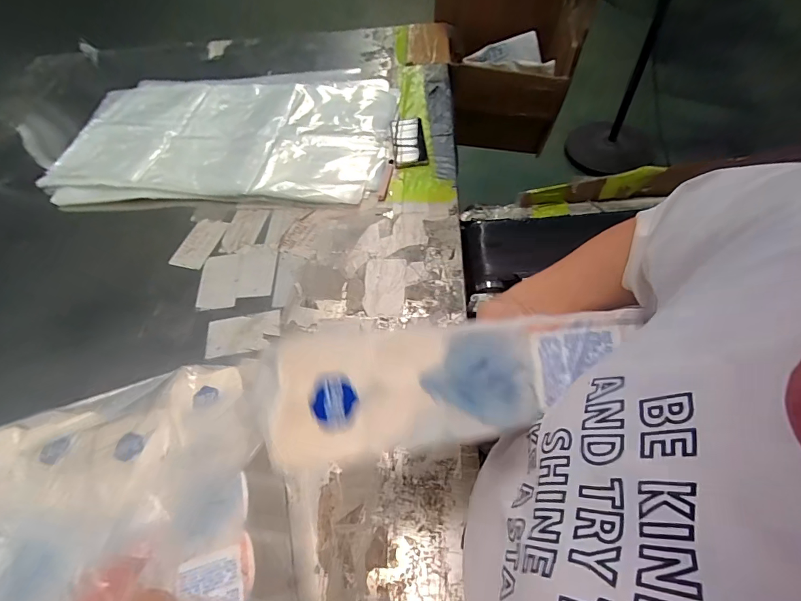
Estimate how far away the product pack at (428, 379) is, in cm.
33.5
